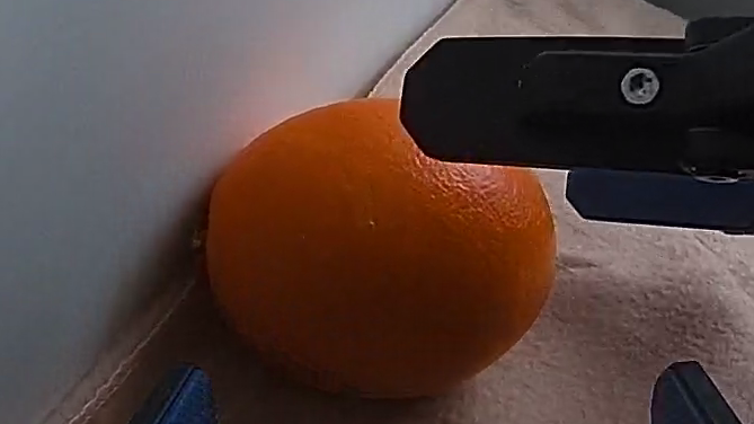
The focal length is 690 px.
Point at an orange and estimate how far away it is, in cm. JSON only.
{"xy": [377, 270], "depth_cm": 12.5}
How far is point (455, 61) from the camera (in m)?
0.12
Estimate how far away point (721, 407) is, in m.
0.10
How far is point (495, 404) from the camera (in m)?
0.16
